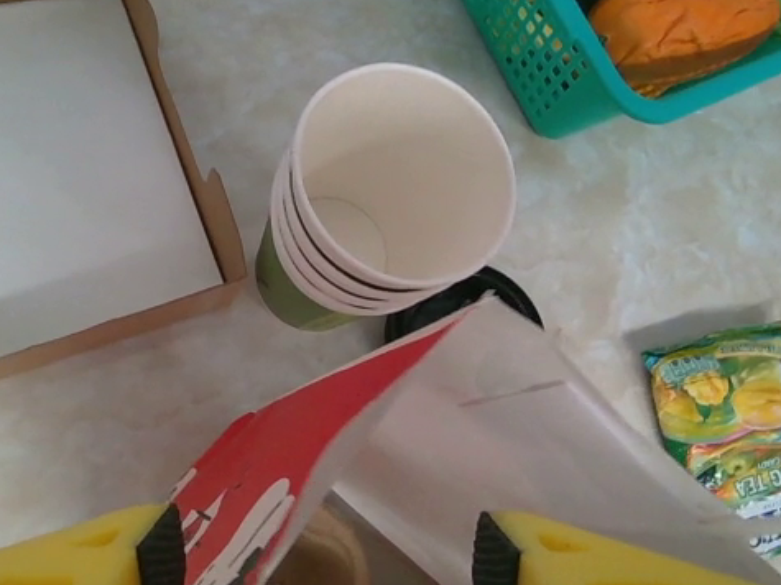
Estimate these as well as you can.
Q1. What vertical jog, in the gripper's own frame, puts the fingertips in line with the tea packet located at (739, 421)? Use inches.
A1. Move 6.9 inches down.

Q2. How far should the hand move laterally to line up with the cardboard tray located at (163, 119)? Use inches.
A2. Estimate: 3.8 inches to the left.

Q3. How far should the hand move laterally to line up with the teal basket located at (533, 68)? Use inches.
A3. Estimate: 5.1 inches to the right.

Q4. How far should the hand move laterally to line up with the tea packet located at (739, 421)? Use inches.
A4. Estimate: 10.3 inches to the right.

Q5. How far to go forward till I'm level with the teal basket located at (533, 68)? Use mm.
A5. Roughly 369 millimetres.

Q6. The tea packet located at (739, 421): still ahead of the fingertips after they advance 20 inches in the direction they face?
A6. no

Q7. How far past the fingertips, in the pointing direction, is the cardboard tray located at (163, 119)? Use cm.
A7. 31.2 centimetres.

